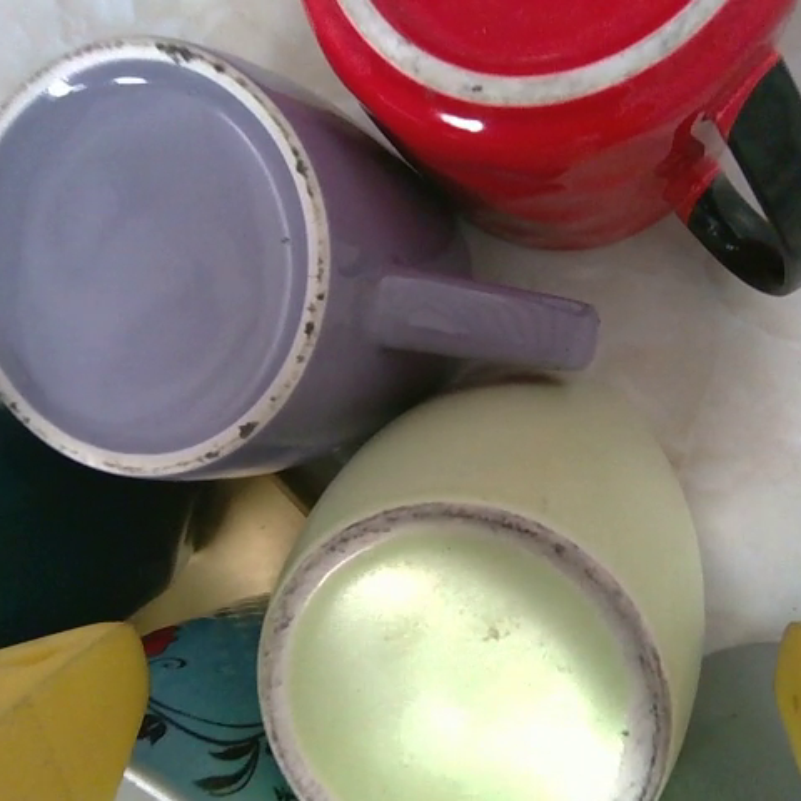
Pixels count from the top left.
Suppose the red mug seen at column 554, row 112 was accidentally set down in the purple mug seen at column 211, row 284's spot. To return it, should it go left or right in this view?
Right.
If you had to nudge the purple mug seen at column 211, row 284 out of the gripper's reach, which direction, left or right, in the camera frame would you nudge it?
Left.
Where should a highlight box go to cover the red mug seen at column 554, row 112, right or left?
Right.
